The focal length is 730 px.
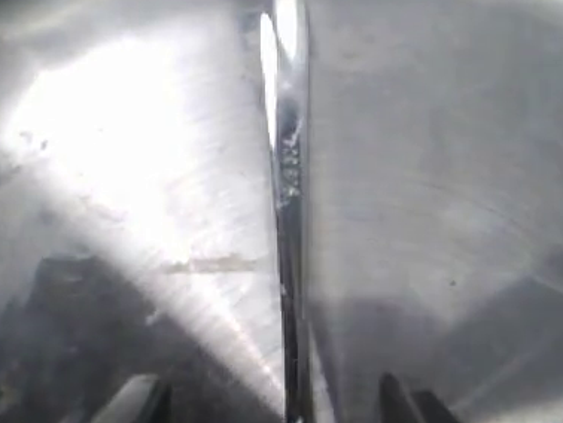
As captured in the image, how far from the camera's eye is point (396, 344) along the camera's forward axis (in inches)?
5.86

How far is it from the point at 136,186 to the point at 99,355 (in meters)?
0.035

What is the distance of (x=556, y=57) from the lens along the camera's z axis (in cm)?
15.9

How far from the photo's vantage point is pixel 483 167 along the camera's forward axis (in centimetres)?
15.6

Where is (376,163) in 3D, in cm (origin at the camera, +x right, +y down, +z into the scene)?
(2.0, -1.0, 15.5)

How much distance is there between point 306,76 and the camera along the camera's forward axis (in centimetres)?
15.6

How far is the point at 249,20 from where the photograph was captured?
156 mm

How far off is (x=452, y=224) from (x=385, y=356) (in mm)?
31

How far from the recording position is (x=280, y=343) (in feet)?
0.487

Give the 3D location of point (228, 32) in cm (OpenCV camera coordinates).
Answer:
(-1.1, -3.8, 15.6)

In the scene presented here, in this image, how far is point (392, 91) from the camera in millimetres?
157

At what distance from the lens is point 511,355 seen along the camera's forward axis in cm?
14.9

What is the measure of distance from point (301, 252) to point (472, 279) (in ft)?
0.118

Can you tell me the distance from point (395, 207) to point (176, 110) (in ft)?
0.164

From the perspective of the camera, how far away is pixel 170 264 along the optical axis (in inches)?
5.86

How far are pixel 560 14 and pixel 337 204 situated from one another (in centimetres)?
6.3

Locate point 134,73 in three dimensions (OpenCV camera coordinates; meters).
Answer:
(-0.031, -0.029, 0.154)
